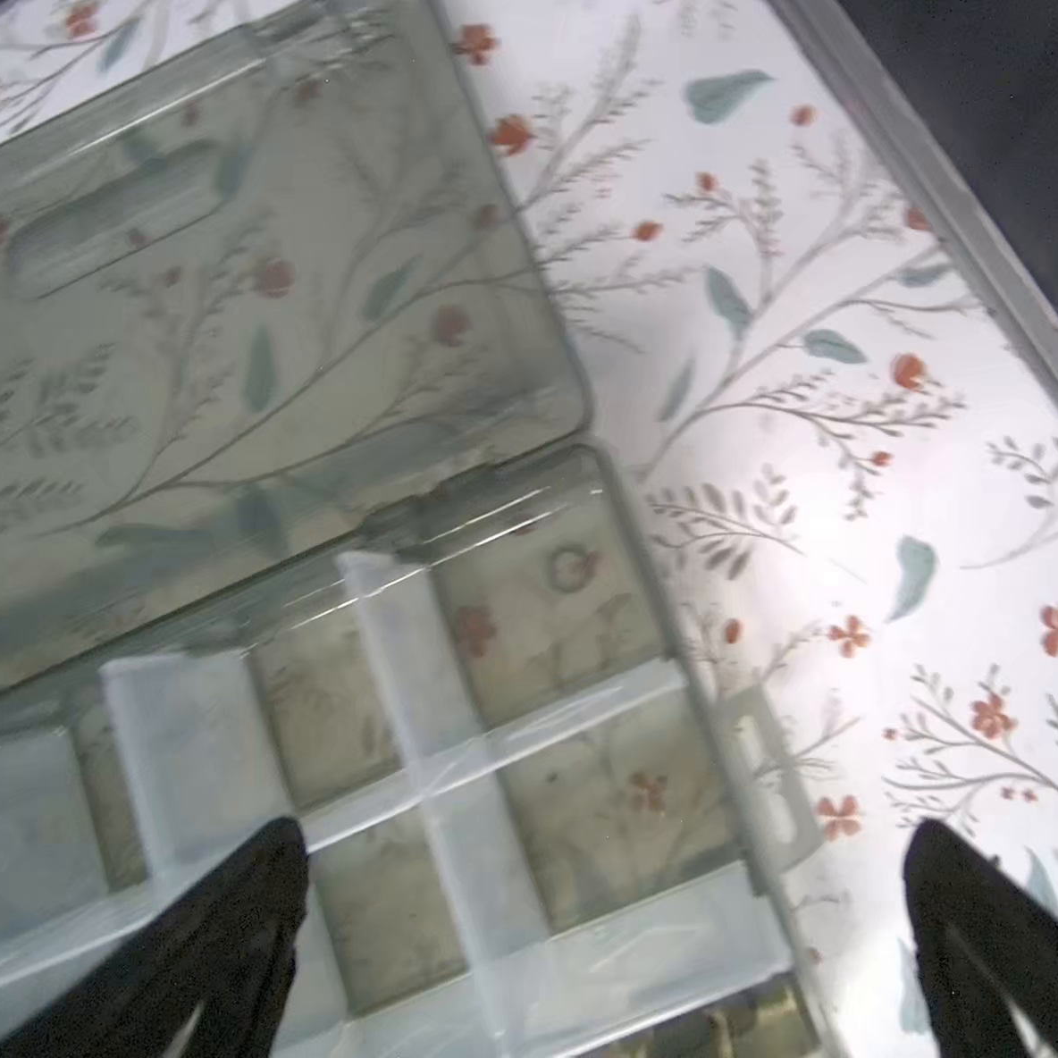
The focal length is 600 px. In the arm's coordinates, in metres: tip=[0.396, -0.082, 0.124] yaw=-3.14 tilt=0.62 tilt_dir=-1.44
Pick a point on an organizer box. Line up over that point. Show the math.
Organizer box: at (153, 358)
Where the gripper would land: (631, 717)
Offset right in the picture: about -0.186 m
Offset up in the picture: about 0.125 m
Picture right, in the arm's axes = (cos(yaw), sin(yaw)) = (cos(-3.14), sin(-3.14)) = (-1.000, -0.002)
Picture up, in the arm's axes = (-sin(yaw), cos(yaw)) = (0.002, -1.000)
Move = offset right * picture right + offset up * picture up = -0.186 * (-1.000, -0.002) + 0.125 * (0.002, -1.000) = (0.186, -0.125) m
New position = tip + move = (0.396, -0.082) + (0.186, -0.125) = (0.582, -0.207) m
Length of the move = sqrt(0.186^2 + (-0.125)^2) = 0.224 m
Already lined up (within 0.02 m)? 0.224 >= 0.02, so no
